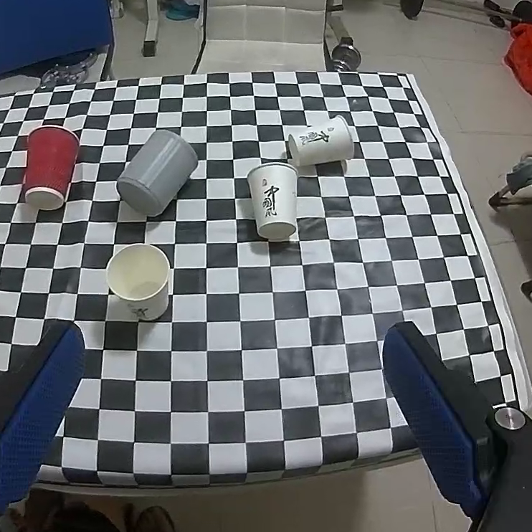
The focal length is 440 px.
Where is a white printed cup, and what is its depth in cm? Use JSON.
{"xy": [274, 200], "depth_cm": 59.9}
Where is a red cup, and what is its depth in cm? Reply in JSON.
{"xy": [50, 168], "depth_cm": 62.6}
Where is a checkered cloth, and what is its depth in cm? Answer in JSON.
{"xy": [308, 367], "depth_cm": 52.2}
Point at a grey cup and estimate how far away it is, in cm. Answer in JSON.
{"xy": [158, 173], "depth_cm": 60.9}
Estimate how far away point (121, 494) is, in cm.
46.8
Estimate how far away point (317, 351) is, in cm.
53.5
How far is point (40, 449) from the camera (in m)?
0.09
